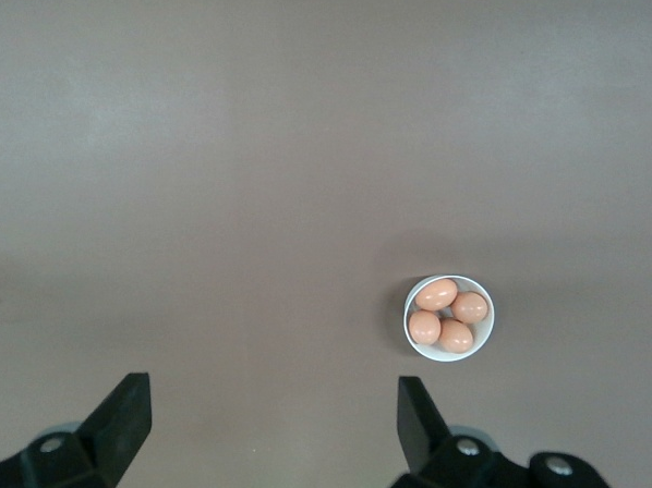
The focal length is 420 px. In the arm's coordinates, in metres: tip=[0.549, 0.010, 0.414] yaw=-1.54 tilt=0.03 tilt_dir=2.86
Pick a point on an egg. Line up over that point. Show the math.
Egg: pixel (423, 322)
Going straight down, the gripper lands at: (298, 230)
Gap right in the image ≈ 0.164 m
Gap up in the image ≈ -0.116 m
Image right, in the arm's axes = (cos(yaw), sin(yaw)) = (cos(-1.54), sin(-1.54)) = (0.031, -1.000)
Image up, in the arm's axes = (-sin(yaw), cos(yaw)) = (1.000, 0.031)
Move = gap right × image right + gap up × image up = 0.164 × (0.031, -1.000) + (-0.116) × (1.000, 0.031) = (-0.111, -0.168) m
Target = tip + move = (0.549, 0.010) + (-0.111, -0.168) = (0.438, -0.158) m
Length of the move = √((-0.111)² + (-0.168)²) = 0.201 m
Lined up already (within 0.02 m)? 0.201 ≥ 0.02, so no
